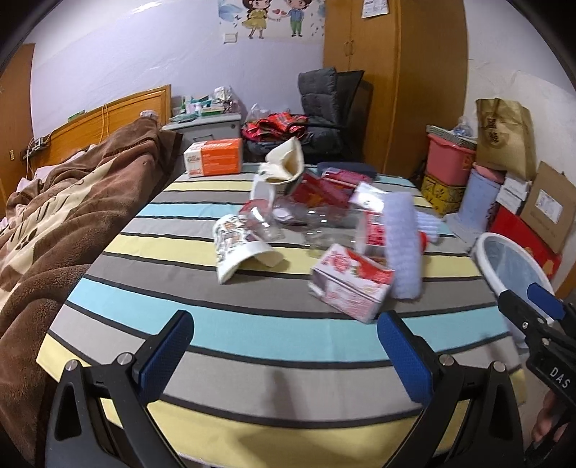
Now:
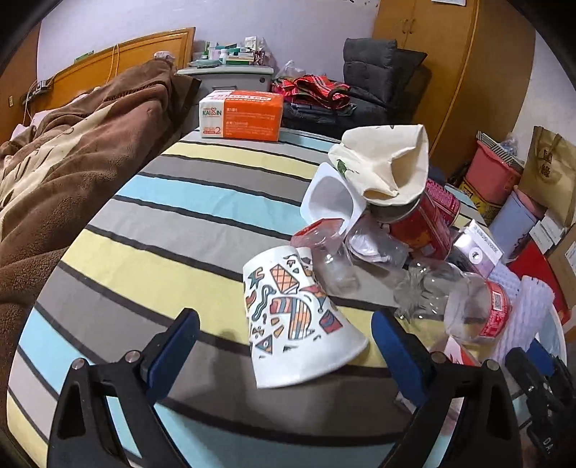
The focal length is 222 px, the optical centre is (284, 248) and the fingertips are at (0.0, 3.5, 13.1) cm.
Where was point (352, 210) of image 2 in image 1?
[269, 194]
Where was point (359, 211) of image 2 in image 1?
[273, 193]
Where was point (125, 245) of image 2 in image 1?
[147, 237]
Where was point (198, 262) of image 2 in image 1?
[190, 237]
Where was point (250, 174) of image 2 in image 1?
[221, 194]
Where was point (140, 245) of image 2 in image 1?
[158, 235]
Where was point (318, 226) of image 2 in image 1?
[249, 204]
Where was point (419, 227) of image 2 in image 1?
[307, 192]
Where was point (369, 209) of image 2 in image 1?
[283, 193]
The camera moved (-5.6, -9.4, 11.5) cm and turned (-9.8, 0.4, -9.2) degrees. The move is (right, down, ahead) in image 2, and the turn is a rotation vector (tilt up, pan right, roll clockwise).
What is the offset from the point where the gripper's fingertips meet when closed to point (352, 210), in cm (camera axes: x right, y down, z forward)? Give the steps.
Match in image 1: (269, 194)
Lens distortion: small
Corrected for the turn = (269, 194) rotated by (9.8, -0.4, 9.2) degrees = (279, 150)
Parallax in x = 279 − 352 = -73 px
Pixels from centre = 279 − 284 = -5 px
Depth = (focal length × move right − pixels from centre × move ahead) / parallax = (222 × (-5.6) − (-5) × 11.5) / (-73) = (-1243.2 − (-57.5)) / (-73) = -1185.7 / (-73) = 16.2 cm
Right of the camera ≈ 5.2 cm
Down from the camera ≈ -2.9 cm
Offset = (right, down, depth) − fingertips = (5.2, -2.9, 16.2) − (0.0, 3.5, 13.1) = (5.2, -6.4, 3.1) cm
Is that point where the fingertips would close? no
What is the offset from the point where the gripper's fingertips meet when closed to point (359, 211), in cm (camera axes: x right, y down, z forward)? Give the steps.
Match in image 1: (273, 193)
Lens distortion: small
Corrected for the turn = (273, 193) rotated by (9.8, -0.4, 9.2) degrees = (283, 149)
Parallax in x = 283 − 359 = -76 px
Pixels from centre = 283 − 284 = -1 px
Depth = (focal length × move right − pixels from centre × move ahead) / parallax = (222 × (-5.6) − (-1) × 11.5) / (-76) = (-1243.2 − (-11.5)) / (-76) = -1231.7 / (-76) = 16.2 cm
Right of the camera ≈ 5.7 cm
Down from the camera ≈ -2.8 cm
Offset = (right, down, depth) − fingertips = (5.7, -2.8, 16.2) − (0.0, 3.5, 13.1) = (5.7, -6.3, 3.1) cm
Is that point where the fingertips would close? no
